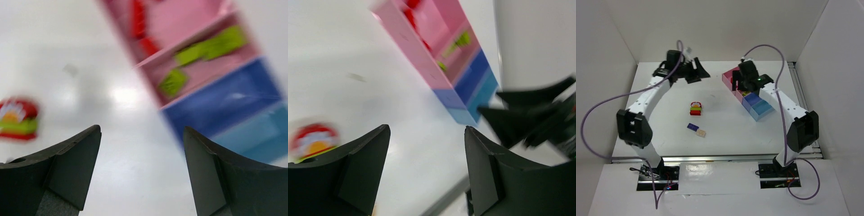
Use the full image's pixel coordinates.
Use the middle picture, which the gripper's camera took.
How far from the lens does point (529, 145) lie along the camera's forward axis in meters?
0.239

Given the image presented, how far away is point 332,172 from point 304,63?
0.931 ft

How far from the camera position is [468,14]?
0.538 metres

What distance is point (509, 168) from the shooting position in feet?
0.195

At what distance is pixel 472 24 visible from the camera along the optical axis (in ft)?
1.812

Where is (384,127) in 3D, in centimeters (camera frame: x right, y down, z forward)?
(-3.7, 1.4, 13.7)

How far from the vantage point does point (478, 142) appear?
10.2 centimetres

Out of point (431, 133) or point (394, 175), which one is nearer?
point (394, 175)

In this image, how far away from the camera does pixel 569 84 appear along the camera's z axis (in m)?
0.264

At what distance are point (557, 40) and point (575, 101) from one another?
0.513 meters

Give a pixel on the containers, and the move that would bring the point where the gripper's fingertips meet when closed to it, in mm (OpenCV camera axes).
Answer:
(441,58), offset (30, -147, 304)

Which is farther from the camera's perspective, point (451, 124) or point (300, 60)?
point (451, 124)

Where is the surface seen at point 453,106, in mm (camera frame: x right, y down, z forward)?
(57, -8, 467)

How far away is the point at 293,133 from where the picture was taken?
0.904ft

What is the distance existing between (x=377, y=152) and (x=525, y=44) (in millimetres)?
714

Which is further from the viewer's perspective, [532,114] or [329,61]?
[329,61]

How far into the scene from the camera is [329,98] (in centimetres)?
30.6

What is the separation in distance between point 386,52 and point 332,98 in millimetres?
142
